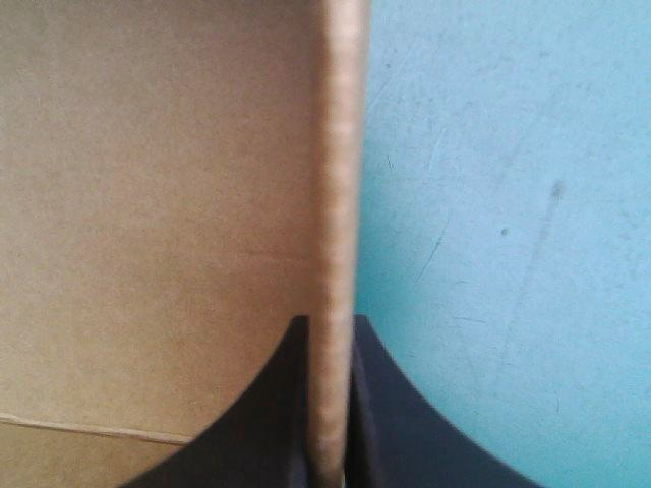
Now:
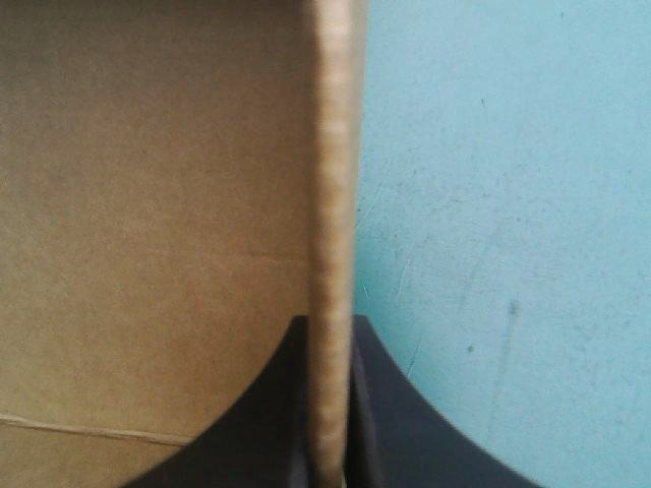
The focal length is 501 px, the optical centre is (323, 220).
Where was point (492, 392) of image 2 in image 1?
[522, 278]
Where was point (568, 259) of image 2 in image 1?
[628, 136]
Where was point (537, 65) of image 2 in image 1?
out of view
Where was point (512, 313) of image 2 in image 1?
[555, 195]
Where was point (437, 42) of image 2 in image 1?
out of view
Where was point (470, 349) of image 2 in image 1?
[503, 232]
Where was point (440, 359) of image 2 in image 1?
[469, 242]
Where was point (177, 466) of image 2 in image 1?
on the gripper
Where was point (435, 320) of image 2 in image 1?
[468, 200]
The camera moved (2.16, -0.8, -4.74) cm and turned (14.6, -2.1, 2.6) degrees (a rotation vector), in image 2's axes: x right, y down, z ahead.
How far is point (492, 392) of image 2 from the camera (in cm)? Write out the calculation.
In image 1: (522, 278)
Lens distortion: small
With the camera's turn undone = (522, 278) rotated by (-14.6, 2.1, -2.6) degrees = (563, 406)
Parallax in x = 563 - 492 = 71 px
Pixels from centre = 563 - 323 = 240 px
Depth = (focal length · move right - pixels from centre · move ahead) / parallax = (501 · 2.16 - 240 · (-4.74)) / 71 = (1082.16 - (-1137.6)) / 71 = 2219.76 / 71 = 31.3 cm
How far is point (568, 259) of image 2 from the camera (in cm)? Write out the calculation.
In image 1: (628, 136)
Lens distortion: small
With the camera's turn undone = (628, 136) rotated by (-14.6, 2.1, -2.6) degrees = (648, 250)
Parallax in x = 648 - 568 = 80 px
Pixels from centre = 648 - 323 = 325 px
Depth = (focal length · move right - pixels from centre · move ahead) / parallax = (501 · 2.16 - 325 · (-4.74)) / 80 = (1082.16 - (-1540.5)) / 80 = 2622.66 / 80 = 32.8 cm
